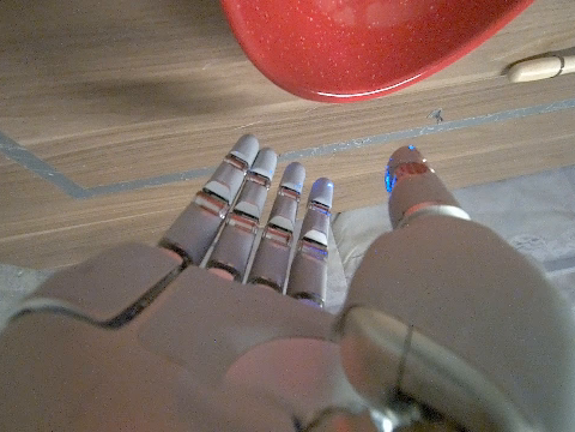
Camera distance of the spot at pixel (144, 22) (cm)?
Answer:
Looks like 15.6 centimetres.
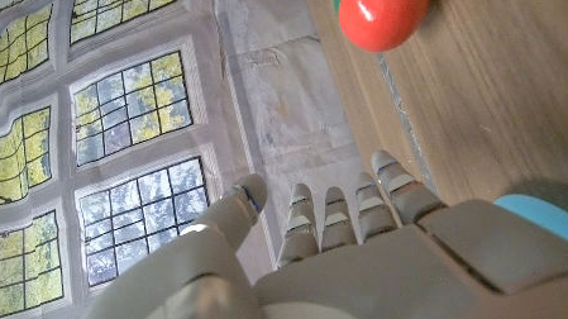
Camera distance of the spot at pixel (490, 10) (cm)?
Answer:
Looks like 13.5 centimetres.
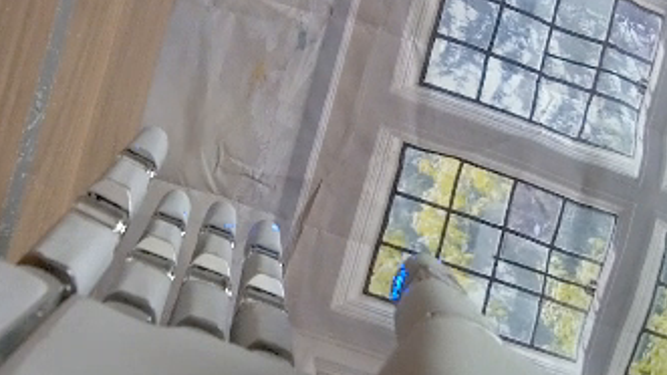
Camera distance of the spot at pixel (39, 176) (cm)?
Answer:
Looks like 23.7 centimetres.
